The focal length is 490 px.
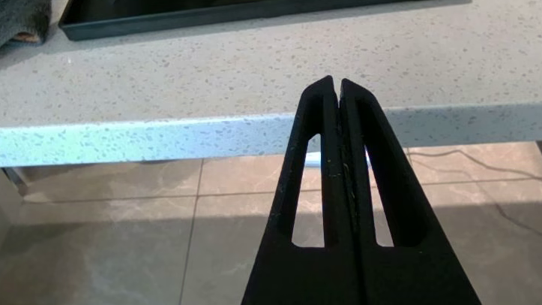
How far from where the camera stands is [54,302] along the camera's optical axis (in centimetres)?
128.1

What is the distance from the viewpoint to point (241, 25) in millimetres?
419

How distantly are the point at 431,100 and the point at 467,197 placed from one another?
1.083 meters

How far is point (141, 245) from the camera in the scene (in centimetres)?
137.0

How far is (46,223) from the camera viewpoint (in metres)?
1.452

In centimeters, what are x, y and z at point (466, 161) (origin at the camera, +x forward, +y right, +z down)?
(138.6, 56.8, 2.6)

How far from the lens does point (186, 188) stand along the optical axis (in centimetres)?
148.1

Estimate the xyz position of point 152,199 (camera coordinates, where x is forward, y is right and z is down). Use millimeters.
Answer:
(1473, -349, 136)

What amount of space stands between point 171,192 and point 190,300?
0.355 meters

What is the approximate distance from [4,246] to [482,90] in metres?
1.435

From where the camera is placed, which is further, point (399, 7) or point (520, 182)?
point (520, 182)

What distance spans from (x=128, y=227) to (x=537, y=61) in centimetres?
125.3

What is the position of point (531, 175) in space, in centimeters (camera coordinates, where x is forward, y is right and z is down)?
(132.9, 73.1, 6.4)

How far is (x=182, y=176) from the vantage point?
1.514 metres

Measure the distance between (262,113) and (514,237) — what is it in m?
1.111

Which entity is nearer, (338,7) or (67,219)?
(338,7)

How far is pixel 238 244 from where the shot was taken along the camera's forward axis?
52.66 inches

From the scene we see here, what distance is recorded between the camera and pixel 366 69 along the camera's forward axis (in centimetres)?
36.2

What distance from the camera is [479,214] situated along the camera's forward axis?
1.278 m

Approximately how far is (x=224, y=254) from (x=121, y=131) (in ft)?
3.312

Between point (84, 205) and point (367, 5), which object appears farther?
point (84, 205)
